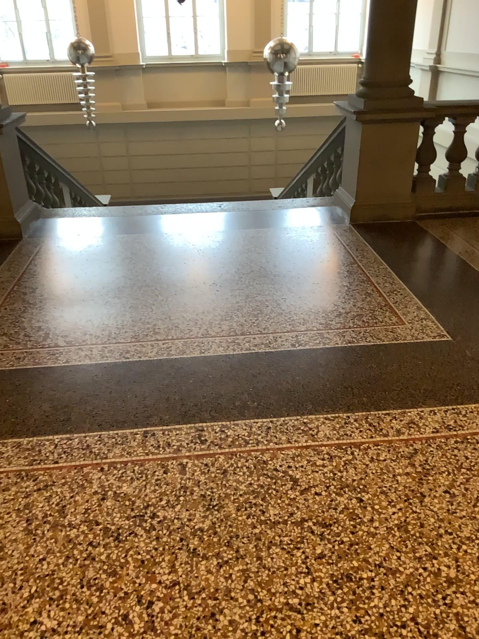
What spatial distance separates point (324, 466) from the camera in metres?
2.02

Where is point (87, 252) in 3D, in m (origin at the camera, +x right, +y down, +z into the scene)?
(-1.16, -0.46, 4.08)

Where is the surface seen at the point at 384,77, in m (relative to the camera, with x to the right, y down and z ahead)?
(1.15, -1.86, 4.20)

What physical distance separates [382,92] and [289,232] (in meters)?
1.31

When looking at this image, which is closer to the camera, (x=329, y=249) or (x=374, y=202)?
(x=329, y=249)

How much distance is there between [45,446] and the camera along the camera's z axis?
6.99ft

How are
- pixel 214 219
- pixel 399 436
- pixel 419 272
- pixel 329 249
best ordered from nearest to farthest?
pixel 399 436 → pixel 419 272 → pixel 329 249 → pixel 214 219

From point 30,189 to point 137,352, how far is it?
8.85 ft

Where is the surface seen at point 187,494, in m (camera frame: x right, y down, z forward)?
(-0.18, 0.65, 1.90)

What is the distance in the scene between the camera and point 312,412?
7.58ft

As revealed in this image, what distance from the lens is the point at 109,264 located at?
3.86 meters

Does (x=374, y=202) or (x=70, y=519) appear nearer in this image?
(x=70, y=519)

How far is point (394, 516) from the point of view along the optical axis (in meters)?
1.80

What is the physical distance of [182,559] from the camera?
1.66 metres

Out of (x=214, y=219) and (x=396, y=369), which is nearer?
(x=396, y=369)

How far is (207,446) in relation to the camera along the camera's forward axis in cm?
213

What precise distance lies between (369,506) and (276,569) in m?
0.41

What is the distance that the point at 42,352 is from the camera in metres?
2.80

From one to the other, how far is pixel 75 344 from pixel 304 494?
155cm

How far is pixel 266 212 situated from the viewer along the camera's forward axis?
500 cm

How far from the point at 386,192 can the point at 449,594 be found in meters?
3.56

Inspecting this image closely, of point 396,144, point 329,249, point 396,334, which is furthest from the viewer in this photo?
point 396,144

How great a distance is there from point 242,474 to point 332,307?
1.47 meters
